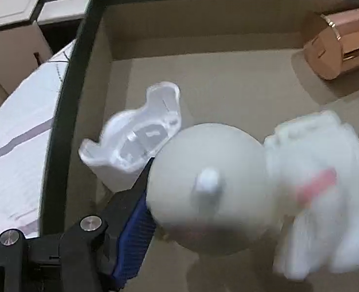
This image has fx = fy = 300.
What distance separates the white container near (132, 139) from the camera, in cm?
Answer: 12.9 centimeters
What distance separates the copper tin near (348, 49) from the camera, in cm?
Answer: 15.3 centimeters
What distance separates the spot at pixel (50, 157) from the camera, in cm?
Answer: 12.7 centimeters
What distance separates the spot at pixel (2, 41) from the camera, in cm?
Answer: 74.7 centimeters
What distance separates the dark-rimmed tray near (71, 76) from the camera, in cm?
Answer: 14.8 centimeters
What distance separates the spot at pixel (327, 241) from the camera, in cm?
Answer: 6.2 centimeters
